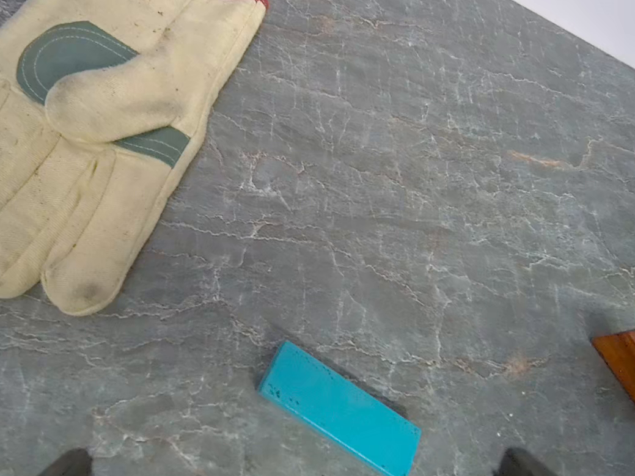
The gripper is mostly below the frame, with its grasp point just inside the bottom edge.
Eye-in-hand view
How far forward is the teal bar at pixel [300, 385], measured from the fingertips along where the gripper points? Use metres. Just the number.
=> 0.101
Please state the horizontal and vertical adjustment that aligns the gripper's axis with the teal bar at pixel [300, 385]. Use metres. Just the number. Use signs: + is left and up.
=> [-0.007, -0.077]
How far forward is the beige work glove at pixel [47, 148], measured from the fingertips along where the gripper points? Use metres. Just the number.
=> 0.164
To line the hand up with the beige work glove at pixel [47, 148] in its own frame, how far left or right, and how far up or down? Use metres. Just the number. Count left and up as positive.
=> [0.133, 0.027]
